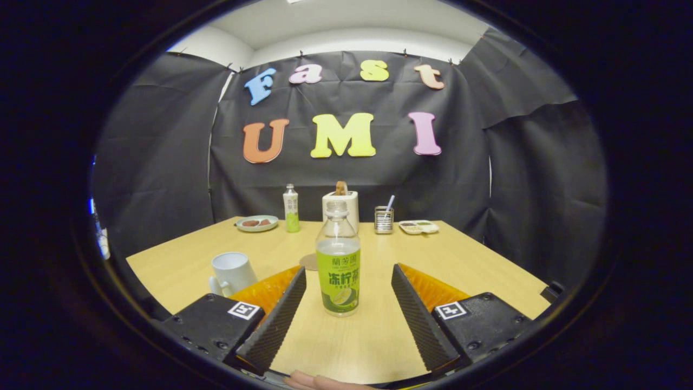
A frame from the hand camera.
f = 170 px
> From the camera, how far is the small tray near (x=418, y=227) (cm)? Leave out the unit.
67.5
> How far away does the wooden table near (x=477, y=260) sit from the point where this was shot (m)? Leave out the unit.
0.349
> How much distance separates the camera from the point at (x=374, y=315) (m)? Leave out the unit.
0.218
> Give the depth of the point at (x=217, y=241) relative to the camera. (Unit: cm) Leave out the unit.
47.1
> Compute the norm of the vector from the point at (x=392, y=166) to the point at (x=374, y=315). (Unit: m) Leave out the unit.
0.786
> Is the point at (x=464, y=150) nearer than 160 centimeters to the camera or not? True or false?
true
